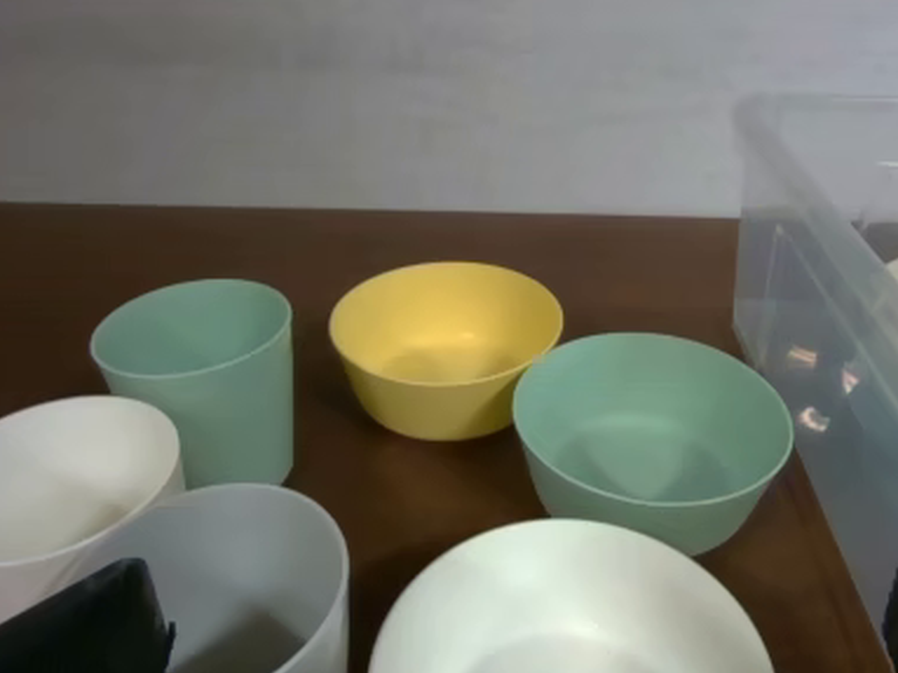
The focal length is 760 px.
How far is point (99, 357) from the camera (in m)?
0.299
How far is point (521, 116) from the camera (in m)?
0.586
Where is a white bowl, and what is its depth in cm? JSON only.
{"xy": [566, 638], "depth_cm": 27.5}
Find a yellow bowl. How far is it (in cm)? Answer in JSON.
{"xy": [446, 324], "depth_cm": 44.7}
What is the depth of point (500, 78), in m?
0.573
